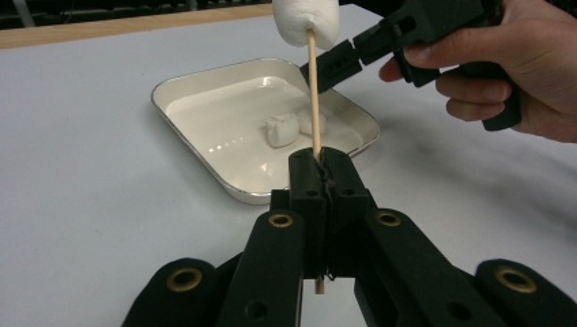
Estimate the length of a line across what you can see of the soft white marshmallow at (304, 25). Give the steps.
Actual span ≈ 3.4 cm
Opposite edges: (276, 25), (338, 25)
Apparent span = 338 − 276 = 62 px
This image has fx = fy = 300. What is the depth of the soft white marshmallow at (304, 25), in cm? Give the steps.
Distance from the camera = focal length × actual span ÷ apparent span = 300 × 3.4 ÷ 62 = 16.5 cm
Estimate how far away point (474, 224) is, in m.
0.215
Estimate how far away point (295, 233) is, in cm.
6.8
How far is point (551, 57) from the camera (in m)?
0.161
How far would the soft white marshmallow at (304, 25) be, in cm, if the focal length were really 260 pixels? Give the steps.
Distance from the camera = focal length × actual span ÷ apparent span = 260 × 3.4 ÷ 62 = 14.3 cm
